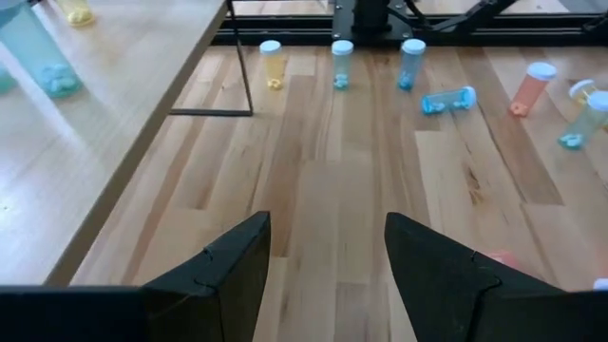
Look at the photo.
Q1. Would pulling the blue bottle at pixel x=457, y=100 to the right bring it closer to the centre of the photo?
A1. No

Q2. Looking through the camera, which side of the pink bottle at pixel x=541, y=70 does the white cap at pixel x=343, y=47 not sit on, right or left?
A2. Right

Q3. If the picture loses rows of pixels from its bottom, does the blue bottle at pixel x=457, y=100 outlast the white cap at pixel x=343, y=47?
A3. No

Q4. If the image were flipped top to bottom before planning, on which side, right or left, would the blue bottle at pixel x=457, y=100 appear?
A4. Right

Q5. To bring the pink bottle at pixel x=541, y=70 horizontally closer to the white cap at pixel x=343, y=47, is moving it leftward in the image the wrong way?
A5. No

